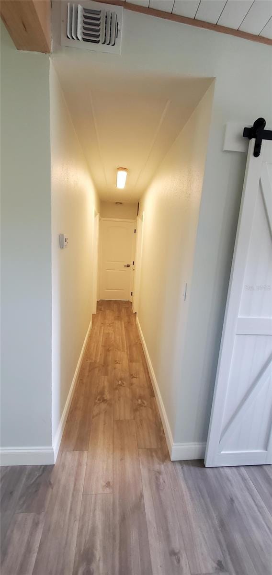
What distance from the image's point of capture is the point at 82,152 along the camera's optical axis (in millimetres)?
2162

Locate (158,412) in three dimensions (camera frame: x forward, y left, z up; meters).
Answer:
(2.04, -0.20, -1.10)

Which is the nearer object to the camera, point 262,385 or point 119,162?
point 262,385

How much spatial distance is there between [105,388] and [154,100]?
2352 mm

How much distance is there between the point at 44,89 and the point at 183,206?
3.24ft

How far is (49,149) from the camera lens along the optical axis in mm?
1186

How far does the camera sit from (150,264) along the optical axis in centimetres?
294

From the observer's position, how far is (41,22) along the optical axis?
3.13ft

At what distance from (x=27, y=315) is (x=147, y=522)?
129 cm

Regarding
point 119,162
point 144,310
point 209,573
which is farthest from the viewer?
point 144,310

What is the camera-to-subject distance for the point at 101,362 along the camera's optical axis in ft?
9.09

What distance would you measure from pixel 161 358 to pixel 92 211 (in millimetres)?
2198

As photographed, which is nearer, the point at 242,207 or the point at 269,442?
the point at 242,207

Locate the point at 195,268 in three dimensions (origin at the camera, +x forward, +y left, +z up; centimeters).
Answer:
(134, -34, 11)

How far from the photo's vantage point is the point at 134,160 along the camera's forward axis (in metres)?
2.39

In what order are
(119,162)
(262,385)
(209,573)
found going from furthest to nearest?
1. (119,162)
2. (262,385)
3. (209,573)

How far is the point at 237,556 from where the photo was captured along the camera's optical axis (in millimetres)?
1134

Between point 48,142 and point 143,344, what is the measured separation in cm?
258

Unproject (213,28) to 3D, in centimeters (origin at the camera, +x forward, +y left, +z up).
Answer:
(112, -38, 125)

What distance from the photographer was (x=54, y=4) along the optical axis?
1053 millimetres

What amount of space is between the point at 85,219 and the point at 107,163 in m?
0.65

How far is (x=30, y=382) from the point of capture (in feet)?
4.61

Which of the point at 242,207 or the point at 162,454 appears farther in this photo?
the point at 162,454
